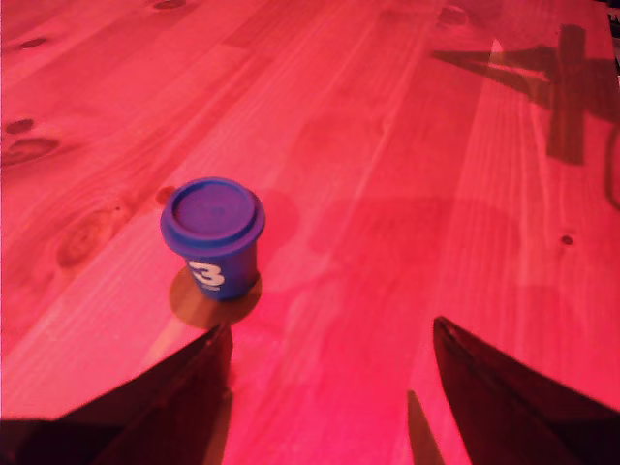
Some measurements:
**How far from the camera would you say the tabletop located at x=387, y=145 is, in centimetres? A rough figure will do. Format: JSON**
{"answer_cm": 25}

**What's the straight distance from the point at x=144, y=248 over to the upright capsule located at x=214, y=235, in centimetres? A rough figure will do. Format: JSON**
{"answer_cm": 7}

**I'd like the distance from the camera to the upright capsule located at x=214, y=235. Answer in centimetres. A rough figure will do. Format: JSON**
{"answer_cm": 15}

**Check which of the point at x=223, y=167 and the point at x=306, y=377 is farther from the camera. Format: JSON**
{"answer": "point at x=223, y=167"}

